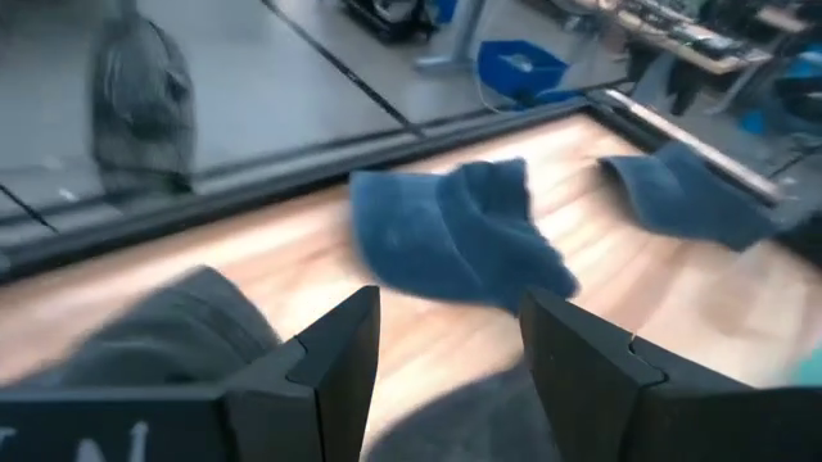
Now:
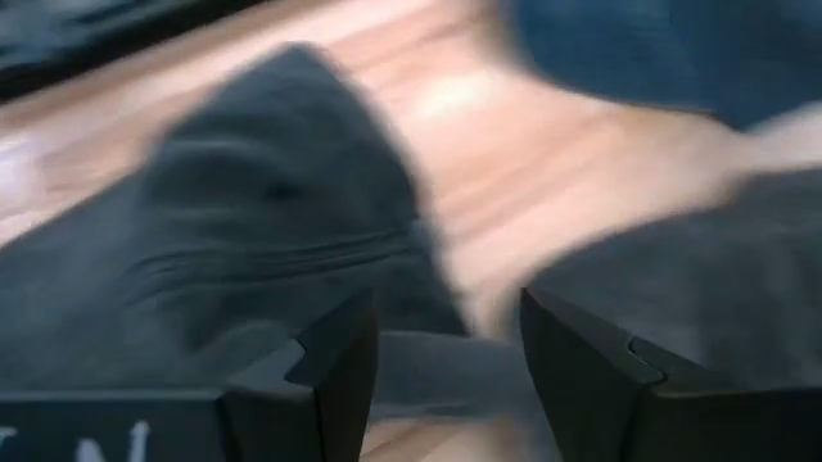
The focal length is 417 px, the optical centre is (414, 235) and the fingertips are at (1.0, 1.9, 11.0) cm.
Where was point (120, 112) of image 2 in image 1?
[34, 321]
